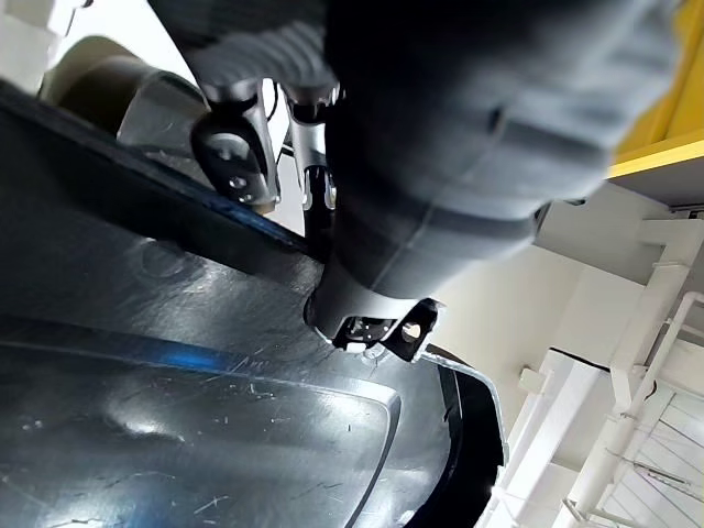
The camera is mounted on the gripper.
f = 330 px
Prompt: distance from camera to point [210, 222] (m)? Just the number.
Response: 0.107

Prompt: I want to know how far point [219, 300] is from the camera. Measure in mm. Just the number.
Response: 123

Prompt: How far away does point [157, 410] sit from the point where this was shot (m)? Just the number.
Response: 0.128

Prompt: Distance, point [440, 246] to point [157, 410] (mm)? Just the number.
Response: 128

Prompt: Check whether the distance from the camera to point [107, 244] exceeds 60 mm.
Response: yes

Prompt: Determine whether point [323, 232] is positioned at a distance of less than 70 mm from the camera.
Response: no

